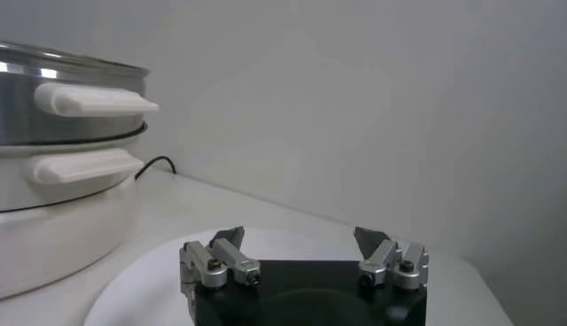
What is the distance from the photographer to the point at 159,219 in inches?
16.63

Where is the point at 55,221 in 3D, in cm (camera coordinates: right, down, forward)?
(-20.1, 5.0, 24.9)

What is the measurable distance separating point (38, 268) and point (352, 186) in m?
0.427

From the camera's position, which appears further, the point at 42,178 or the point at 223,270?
the point at 42,178

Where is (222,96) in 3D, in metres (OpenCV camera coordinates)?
(-0.122, -0.130, 0.552)

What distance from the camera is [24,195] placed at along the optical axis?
228 mm

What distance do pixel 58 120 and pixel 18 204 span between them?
72 millimetres

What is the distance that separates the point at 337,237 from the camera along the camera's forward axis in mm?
475

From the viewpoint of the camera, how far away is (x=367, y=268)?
0.492 feet

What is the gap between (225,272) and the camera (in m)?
0.140

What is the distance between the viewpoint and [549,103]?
41.2 cm

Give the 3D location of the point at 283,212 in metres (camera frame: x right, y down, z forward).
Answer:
(-0.005, 0.088, 0.532)

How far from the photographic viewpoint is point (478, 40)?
1.372 feet

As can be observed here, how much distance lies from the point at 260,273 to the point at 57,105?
195 mm

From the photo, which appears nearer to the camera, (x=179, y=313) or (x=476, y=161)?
(x=179, y=313)

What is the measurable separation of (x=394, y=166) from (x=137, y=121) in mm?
388

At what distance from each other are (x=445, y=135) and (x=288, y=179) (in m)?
0.273

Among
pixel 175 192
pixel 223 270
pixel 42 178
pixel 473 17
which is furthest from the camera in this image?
pixel 175 192

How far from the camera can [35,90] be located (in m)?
0.214

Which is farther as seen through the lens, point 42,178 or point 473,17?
point 473,17

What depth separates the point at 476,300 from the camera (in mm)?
382

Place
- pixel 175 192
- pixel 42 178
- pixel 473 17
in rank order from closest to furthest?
1. pixel 42 178
2. pixel 473 17
3. pixel 175 192

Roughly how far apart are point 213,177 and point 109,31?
0.378 m
